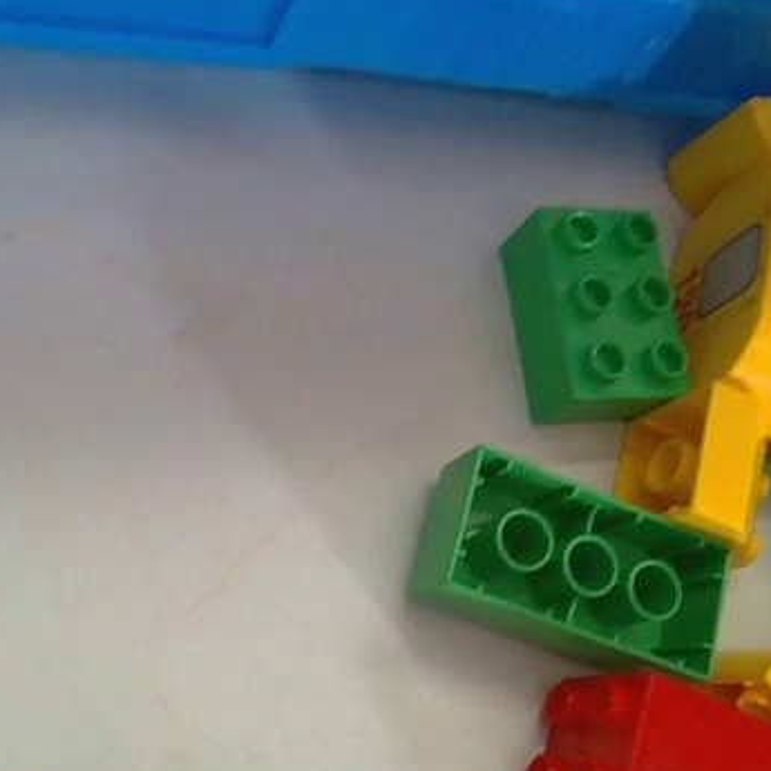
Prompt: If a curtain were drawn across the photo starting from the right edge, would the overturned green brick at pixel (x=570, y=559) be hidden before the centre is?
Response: yes

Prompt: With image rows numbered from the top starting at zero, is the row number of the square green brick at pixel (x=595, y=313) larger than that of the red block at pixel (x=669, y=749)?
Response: no

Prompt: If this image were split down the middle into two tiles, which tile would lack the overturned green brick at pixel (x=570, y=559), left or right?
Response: left

